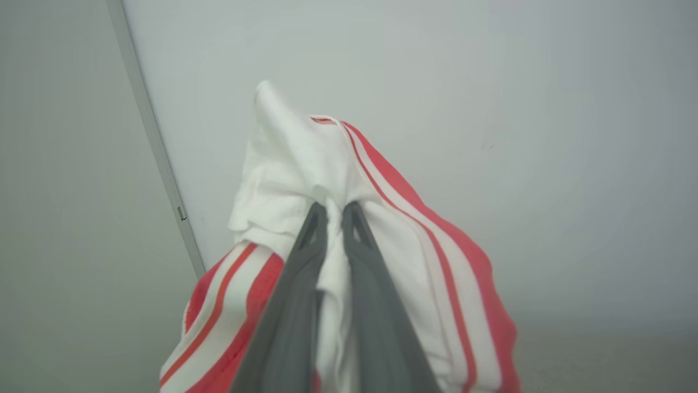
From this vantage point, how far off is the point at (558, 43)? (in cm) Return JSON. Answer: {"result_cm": 39.0}
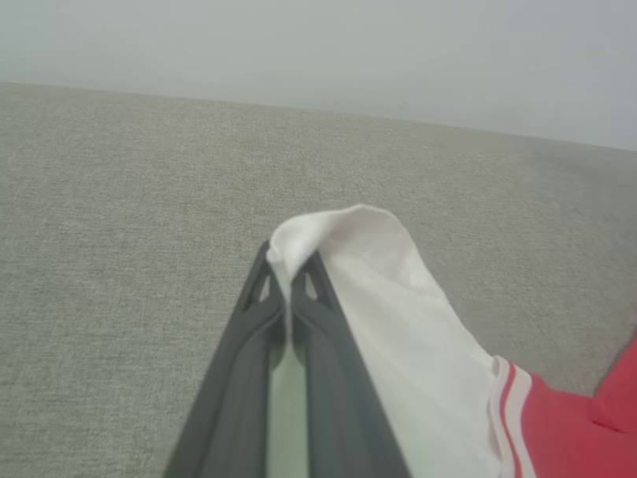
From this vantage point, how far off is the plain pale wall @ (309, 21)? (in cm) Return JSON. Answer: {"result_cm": 48.6}
